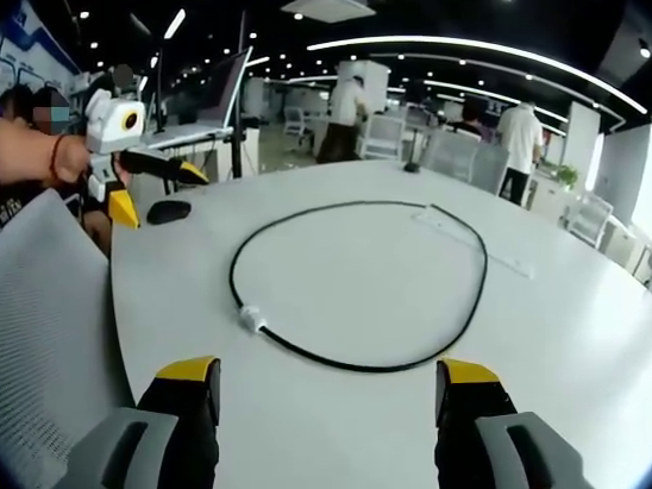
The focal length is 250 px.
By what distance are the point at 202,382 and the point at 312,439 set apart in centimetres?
13.3

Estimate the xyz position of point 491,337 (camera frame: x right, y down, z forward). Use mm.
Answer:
(211, 118, 256)

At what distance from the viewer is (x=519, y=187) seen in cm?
195.7

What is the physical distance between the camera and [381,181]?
783mm

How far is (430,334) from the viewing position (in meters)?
0.26

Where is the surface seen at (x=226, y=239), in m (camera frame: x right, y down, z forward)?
(-0.166, -0.008, 0.401)

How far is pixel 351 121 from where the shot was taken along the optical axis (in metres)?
3.23

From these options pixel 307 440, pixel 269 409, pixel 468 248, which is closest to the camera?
pixel 307 440

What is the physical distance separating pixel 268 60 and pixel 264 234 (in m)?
5.95

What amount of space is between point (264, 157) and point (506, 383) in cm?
433.3

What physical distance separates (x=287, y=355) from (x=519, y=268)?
469 mm

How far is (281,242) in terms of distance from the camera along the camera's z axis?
1.348 ft

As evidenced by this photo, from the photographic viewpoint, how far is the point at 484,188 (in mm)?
995

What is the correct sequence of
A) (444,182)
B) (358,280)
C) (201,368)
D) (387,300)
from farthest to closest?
(444,182) > (358,280) > (387,300) > (201,368)

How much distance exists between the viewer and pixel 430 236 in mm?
478

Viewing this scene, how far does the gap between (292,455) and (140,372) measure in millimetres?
162

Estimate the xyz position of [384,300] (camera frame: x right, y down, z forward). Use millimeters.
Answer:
(75, 71, 310)

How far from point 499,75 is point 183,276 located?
6.30m

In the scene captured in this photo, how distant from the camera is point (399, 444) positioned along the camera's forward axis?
15.2cm

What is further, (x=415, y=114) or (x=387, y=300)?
(x=415, y=114)

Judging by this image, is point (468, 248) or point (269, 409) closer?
point (269, 409)

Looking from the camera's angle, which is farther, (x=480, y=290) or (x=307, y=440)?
(x=480, y=290)

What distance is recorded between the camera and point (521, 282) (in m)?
0.36
